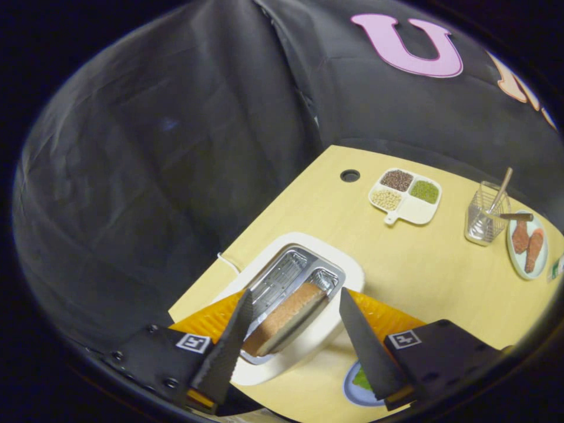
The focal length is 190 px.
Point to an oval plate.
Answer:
(528,245)

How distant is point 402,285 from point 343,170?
0.397 meters

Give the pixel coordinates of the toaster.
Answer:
[346, 271]

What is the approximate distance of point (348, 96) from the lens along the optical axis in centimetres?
53.1

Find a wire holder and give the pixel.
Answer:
(485, 220)

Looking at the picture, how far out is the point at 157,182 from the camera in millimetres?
456

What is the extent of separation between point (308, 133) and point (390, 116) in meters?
0.341

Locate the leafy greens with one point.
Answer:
(363,380)

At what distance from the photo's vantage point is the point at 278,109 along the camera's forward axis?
60.0cm

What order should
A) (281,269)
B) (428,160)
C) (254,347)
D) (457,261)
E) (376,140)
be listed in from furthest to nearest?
(376,140) → (428,160) → (457,261) → (281,269) → (254,347)

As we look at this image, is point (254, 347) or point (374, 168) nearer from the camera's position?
point (254, 347)

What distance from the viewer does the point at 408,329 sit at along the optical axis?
2.55 inches

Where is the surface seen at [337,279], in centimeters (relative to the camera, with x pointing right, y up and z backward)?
(5.0, -7.2, -16.1)

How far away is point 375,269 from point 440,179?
0.348 meters

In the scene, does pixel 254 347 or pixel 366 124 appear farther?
pixel 366 124

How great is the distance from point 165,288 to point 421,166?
0.948 meters

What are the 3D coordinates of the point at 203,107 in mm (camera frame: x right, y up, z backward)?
(-237, 348, -452)

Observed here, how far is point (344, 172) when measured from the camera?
531mm

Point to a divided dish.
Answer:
[406, 197]

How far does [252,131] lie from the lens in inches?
23.20

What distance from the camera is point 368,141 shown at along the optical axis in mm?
637

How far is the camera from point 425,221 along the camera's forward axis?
313mm
